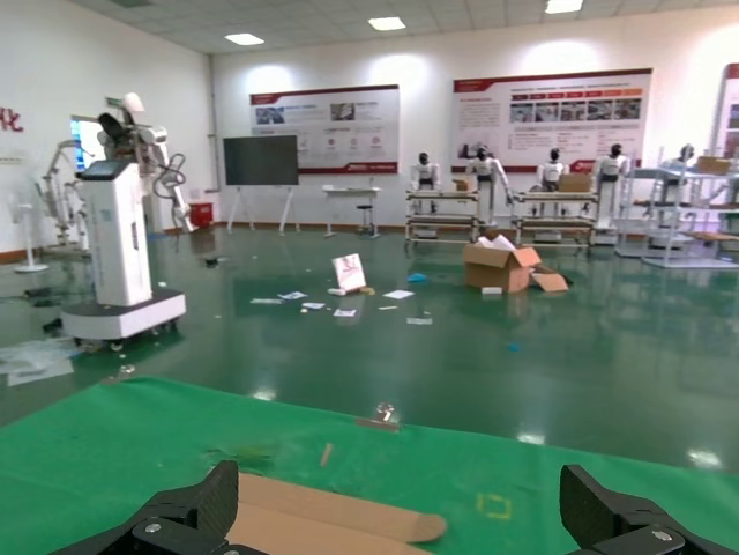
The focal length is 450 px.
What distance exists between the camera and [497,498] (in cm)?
56.3

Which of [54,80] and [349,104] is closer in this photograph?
[54,80]

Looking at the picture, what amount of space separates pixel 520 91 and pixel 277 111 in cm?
364.9

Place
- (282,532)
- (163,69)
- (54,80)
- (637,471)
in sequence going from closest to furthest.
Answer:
(282,532) → (637,471) → (54,80) → (163,69)

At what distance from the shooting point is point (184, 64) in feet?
22.36

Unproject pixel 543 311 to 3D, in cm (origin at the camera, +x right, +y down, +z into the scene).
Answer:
(149.1, 27.1, 393.2)

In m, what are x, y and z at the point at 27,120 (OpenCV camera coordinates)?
(-3.933, -1.819, 5.101)

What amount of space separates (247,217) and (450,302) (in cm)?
471.0

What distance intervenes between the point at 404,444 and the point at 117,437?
442mm

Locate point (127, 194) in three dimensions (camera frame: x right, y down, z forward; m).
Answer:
(-1.382, -0.484, 2.540)

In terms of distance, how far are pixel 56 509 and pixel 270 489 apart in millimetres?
255

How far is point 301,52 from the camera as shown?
682.5 cm

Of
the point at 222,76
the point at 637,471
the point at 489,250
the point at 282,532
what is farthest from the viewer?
the point at 222,76

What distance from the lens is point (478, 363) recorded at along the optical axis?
2882mm

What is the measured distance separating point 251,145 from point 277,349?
199.94 inches

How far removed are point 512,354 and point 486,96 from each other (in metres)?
4.64

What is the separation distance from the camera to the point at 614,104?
239.40 inches

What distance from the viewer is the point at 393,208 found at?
282.36 inches

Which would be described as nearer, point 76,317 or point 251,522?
point 251,522

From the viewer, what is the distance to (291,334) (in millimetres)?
3316

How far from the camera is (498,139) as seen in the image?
6.50 metres

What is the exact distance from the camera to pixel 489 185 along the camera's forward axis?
648.0cm
